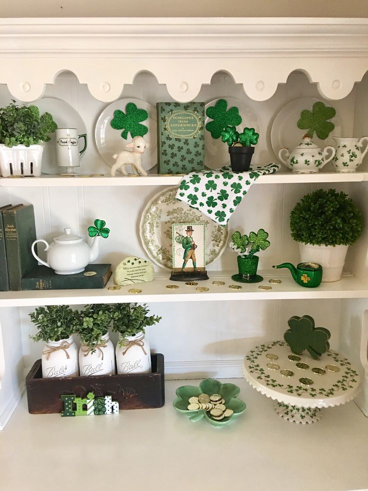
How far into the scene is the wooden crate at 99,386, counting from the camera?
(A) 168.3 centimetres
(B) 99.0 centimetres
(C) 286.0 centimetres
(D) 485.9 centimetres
(A)

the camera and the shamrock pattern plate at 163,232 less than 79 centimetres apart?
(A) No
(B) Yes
(A)

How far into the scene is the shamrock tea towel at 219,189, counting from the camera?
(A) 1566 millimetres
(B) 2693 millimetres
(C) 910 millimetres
(A)

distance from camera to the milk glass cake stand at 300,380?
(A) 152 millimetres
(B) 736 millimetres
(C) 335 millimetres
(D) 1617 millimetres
(D)

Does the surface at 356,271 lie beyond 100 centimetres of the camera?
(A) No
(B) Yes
(B)

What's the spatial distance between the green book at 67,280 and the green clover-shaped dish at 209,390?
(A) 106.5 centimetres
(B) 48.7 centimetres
(B)

